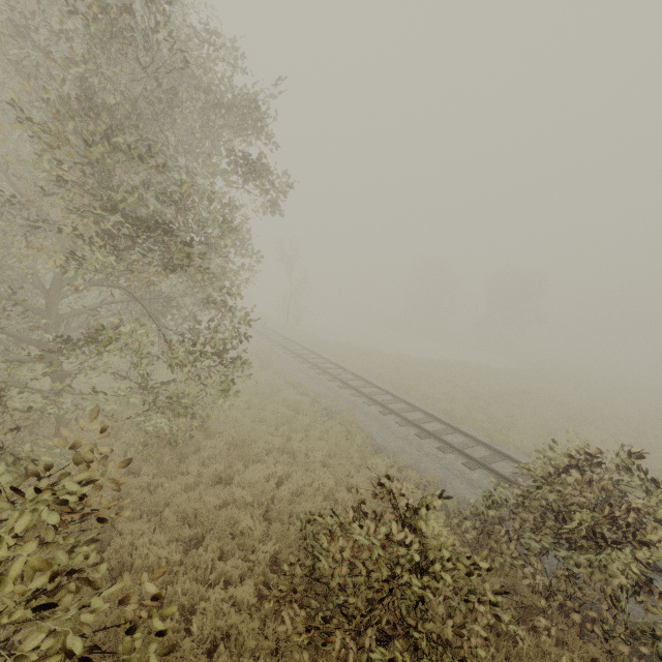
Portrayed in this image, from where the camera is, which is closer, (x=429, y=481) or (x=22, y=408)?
(x=22, y=408)

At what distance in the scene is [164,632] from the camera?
128 inches

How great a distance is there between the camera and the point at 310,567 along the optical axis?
5164mm

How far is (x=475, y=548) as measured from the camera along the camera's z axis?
7477 mm

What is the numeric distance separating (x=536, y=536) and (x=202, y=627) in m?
5.56

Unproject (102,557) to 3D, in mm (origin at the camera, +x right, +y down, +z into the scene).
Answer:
(-4196, 4158, 6090)

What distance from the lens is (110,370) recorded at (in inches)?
269

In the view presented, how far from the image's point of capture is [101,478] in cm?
363

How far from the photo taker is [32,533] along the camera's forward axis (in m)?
2.86

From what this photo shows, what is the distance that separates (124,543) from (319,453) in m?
5.09

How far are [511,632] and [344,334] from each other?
32610mm

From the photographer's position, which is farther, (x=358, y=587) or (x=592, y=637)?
(x=592, y=637)

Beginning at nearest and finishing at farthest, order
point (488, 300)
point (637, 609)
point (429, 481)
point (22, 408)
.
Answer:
point (22, 408) < point (637, 609) < point (429, 481) < point (488, 300)

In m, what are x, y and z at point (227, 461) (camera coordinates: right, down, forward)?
(-2.87, 3.62, 9.15)

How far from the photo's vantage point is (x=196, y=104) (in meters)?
6.52

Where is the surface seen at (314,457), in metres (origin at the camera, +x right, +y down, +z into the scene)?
(-0.51, 4.04, 10.55)

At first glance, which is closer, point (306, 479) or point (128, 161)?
point (128, 161)

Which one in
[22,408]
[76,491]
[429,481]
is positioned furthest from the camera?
[429,481]

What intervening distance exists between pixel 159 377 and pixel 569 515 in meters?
13.9

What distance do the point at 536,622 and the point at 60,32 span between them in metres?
11.9

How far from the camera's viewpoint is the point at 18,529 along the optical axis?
2.53 metres

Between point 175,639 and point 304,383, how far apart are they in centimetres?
1179
